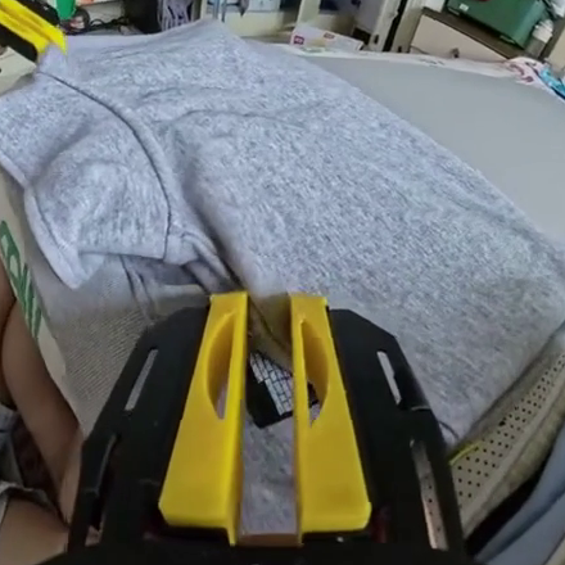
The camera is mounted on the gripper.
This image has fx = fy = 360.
For pixel (98, 16) and pixel (515, 69), whose distance to the camera is larger?
pixel (98, 16)

For pixel (162, 369) and pixel (213, 464), whose distance to the camera is larger?
pixel (162, 369)

For pixel (324, 447) and pixel (258, 19), whose distance to the camera is larger?
pixel (258, 19)

distance from camera to pixel (176, 480)? I need it in inches.
2.4

